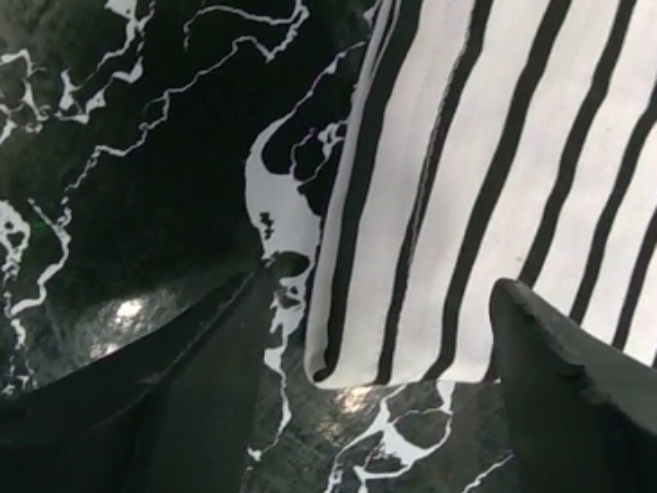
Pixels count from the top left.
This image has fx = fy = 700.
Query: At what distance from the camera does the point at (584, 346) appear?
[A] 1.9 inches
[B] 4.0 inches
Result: [B] 4.0 inches
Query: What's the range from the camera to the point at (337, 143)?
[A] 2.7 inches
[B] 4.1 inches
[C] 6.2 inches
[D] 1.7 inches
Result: [C] 6.2 inches
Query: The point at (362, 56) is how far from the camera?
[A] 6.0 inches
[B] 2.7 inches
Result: [A] 6.0 inches
